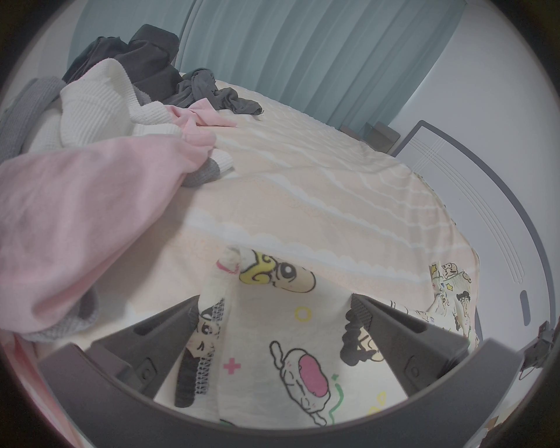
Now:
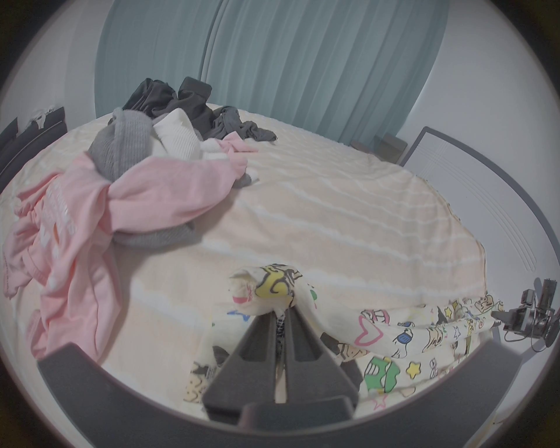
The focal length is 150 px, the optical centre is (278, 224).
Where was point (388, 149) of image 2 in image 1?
[379, 138]
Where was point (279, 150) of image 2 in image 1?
[265, 127]
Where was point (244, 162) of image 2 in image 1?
[209, 141]
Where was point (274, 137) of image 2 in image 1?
[258, 110]
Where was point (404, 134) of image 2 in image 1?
[398, 124]
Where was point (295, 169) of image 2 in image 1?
[286, 153]
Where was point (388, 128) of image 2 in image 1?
[380, 117]
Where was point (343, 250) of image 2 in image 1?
[362, 290]
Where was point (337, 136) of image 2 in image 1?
[326, 119]
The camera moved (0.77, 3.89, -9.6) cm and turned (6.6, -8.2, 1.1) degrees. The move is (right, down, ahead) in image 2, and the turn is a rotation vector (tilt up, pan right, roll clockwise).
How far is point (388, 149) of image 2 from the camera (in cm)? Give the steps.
In image 1: (379, 138)
Lens distortion: too large to triangulate
Depth by eye ≈ 101.4 cm
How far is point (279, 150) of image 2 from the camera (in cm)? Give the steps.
In image 1: (265, 127)
Lens distortion: too large to triangulate
Depth by eye ≈ 41.8 cm
